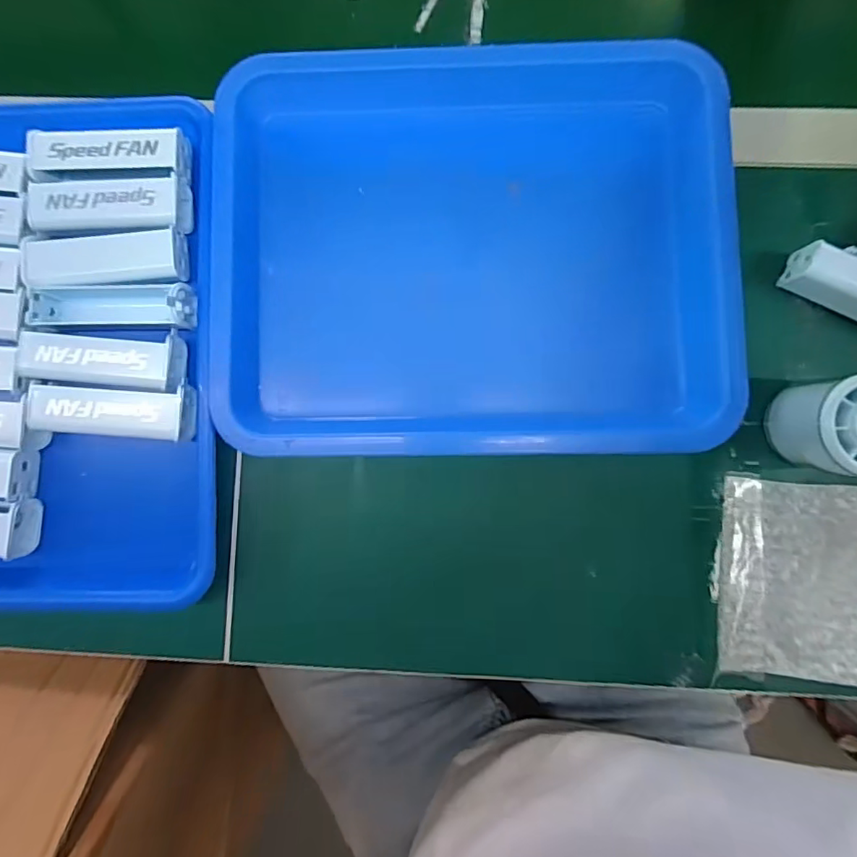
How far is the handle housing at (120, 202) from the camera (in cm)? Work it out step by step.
Edge pixels: (25, 206), (193, 204)
Real size ≈ 11.5 cm
Size in the image = √((193 − 25)² + (206 − 204)²) = 168 px
Focal length ≈ 530 px
Depth = focal length × real size / size in the image = 530 × 11.5 / 168 = 36.3 cm
